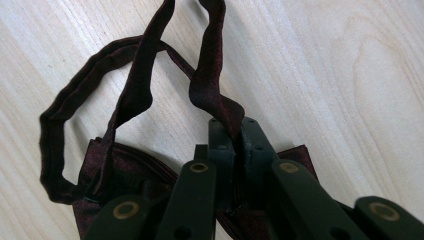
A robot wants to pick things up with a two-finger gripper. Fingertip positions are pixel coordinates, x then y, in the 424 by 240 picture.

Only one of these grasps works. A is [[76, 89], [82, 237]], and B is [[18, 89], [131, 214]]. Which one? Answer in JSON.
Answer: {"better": "B", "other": "finger_hits_object"}

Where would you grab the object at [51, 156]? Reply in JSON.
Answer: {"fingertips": [[36, 93], [127, 197]]}

